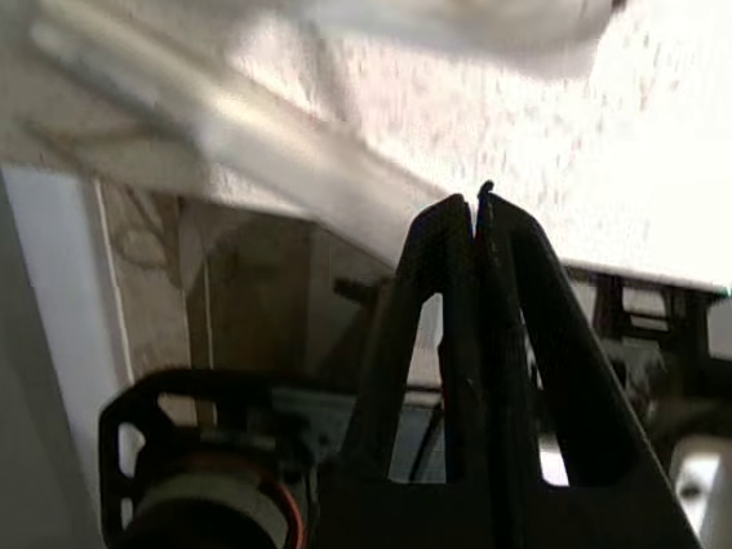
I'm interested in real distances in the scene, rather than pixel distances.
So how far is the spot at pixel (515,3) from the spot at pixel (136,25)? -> 129 mm
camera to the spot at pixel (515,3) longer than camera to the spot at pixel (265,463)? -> Nope
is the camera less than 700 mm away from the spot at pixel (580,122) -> Yep
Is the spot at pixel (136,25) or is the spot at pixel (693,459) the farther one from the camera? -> The spot at pixel (693,459)
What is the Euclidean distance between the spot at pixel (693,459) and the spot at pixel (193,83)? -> 316 mm
